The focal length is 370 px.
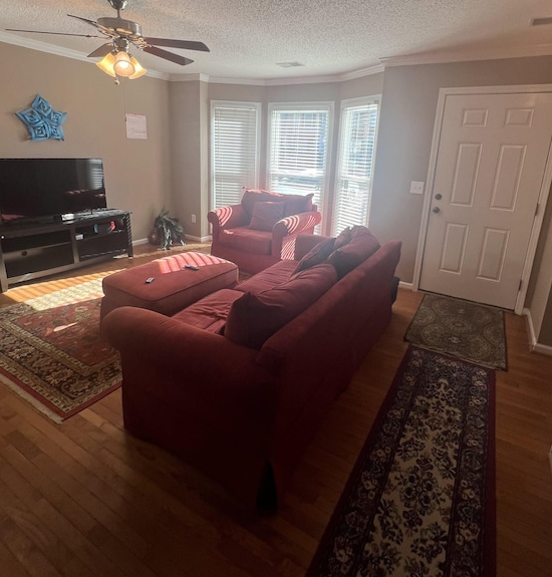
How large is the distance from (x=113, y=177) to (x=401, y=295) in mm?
3997

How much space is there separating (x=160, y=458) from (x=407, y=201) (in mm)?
3378

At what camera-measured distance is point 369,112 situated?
435cm

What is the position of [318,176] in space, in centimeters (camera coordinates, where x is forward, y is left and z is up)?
(519, -61, 159)

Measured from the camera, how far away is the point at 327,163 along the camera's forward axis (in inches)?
199

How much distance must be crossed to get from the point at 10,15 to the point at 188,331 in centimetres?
336

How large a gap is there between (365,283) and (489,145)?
230 cm

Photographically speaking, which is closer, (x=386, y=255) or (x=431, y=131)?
(x=386, y=255)

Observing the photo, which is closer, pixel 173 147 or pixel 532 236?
pixel 532 236

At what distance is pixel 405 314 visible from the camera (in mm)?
3546

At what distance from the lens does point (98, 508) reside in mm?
1630

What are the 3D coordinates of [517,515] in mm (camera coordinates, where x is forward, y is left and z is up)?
(1632, -1048, -982)

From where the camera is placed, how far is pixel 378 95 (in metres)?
4.10

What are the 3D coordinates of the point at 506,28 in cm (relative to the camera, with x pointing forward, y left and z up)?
(270, -175, 198)

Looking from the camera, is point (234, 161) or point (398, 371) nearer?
point (398, 371)

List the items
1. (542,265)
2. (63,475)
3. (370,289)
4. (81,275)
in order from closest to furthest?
1. (63,475)
2. (370,289)
3. (542,265)
4. (81,275)

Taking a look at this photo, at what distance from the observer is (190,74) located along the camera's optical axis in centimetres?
518

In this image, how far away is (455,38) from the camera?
2.99 meters

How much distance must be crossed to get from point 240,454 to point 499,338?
2556 mm

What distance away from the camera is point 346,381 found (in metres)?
2.38

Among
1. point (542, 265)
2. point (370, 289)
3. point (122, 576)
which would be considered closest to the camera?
point (122, 576)

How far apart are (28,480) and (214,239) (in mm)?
3293

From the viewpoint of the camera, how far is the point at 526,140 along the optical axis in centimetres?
326
